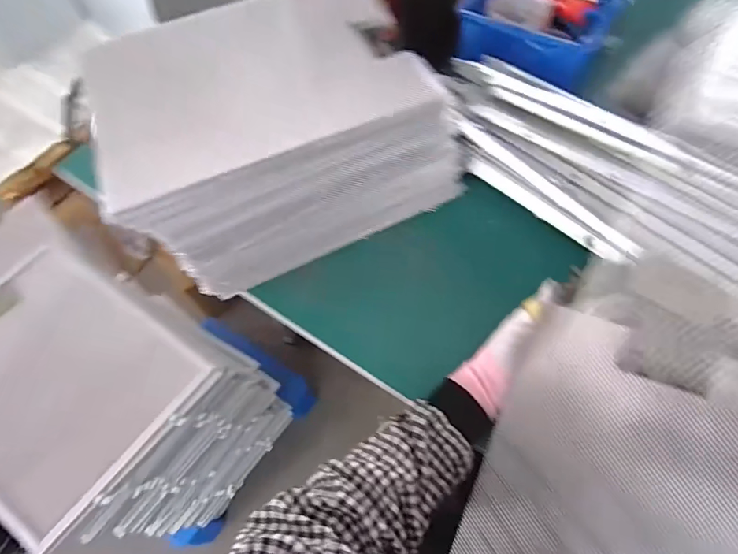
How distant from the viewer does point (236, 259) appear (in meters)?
0.525

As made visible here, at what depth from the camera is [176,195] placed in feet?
1.382

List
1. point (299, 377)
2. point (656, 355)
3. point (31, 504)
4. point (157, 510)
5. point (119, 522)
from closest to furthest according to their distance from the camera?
1. point (656, 355)
2. point (31, 504)
3. point (119, 522)
4. point (157, 510)
5. point (299, 377)

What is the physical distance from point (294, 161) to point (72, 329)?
1.256 feet

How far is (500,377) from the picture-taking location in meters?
0.430

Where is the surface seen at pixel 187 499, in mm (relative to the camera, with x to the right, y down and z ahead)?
(-313, 387, 763)

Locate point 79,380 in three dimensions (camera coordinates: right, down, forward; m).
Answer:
(-0.366, 0.133, 0.577)

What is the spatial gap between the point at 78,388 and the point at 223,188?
347mm

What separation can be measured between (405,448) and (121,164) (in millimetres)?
381

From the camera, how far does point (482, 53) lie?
67.6 centimetres

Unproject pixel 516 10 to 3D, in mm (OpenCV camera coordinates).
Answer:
(216, -384, 662)

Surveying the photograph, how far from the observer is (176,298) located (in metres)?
1.392

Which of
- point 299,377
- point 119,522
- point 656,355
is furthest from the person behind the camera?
point 299,377

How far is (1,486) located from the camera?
1.621 ft

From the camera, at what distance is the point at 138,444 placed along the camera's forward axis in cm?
53.2

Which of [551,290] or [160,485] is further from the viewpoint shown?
[160,485]

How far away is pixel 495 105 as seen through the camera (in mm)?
572

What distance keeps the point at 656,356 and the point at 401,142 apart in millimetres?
343

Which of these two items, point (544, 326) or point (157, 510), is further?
point (157, 510)

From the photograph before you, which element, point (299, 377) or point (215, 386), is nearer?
point (215, 386)

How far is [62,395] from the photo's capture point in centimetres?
56.5

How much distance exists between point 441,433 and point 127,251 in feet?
4.342

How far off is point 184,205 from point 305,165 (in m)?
0.121
